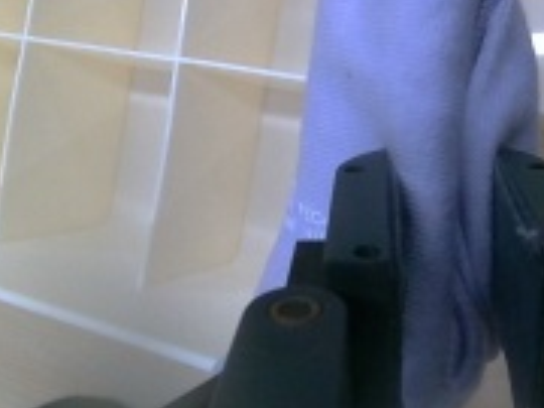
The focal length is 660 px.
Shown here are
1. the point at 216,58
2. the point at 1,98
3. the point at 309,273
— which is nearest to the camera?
the point at 309,273

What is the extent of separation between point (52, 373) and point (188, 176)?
12.3cm

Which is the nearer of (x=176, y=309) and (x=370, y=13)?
(x=370, y=13)

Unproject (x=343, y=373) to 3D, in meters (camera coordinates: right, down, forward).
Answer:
(0.007, 0.016, 0.061)

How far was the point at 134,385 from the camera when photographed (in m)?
0.26

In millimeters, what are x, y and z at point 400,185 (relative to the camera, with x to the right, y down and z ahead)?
(19, -3, 97)

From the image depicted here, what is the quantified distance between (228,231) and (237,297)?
1.35 inches

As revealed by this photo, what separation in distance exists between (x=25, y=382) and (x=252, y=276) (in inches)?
4.76

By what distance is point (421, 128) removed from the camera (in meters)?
0.10

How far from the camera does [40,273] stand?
19.2 centimetres

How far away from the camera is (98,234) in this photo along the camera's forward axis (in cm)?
24.8

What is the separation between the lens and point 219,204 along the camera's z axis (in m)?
0.21

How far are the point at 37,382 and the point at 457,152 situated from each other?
230 millimetres

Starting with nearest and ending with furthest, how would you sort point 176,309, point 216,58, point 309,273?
1. point 309,273
2. point 176,309
3. point 216,58

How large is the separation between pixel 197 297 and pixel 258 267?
40 millimetres

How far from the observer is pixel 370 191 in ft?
0.29

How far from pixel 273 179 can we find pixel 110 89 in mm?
70

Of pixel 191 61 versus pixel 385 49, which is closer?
pixel 385 49

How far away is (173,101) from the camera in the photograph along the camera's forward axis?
0.18 metres

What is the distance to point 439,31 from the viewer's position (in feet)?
0.31

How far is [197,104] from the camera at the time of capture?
0.634 ft

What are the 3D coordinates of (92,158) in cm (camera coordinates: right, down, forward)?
(-6.2, -1.6, 24.5)

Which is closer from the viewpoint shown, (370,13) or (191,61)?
(370,13)
